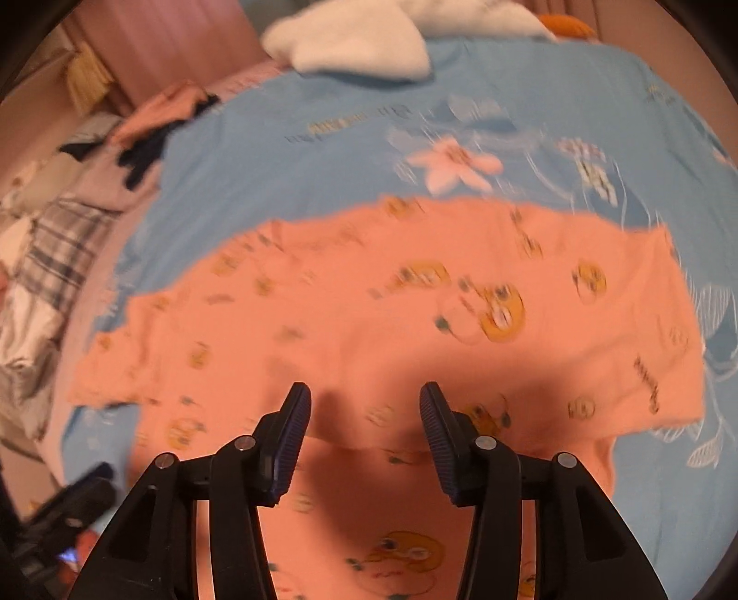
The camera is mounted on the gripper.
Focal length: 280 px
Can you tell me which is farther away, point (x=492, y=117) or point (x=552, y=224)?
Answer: Point (x=492, y=117) sits farther back.
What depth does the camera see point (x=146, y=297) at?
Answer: Around 0.264 m.
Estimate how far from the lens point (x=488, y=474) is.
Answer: I'd say 0.062 m.
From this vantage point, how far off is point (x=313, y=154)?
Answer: 0.310 m, roughly.
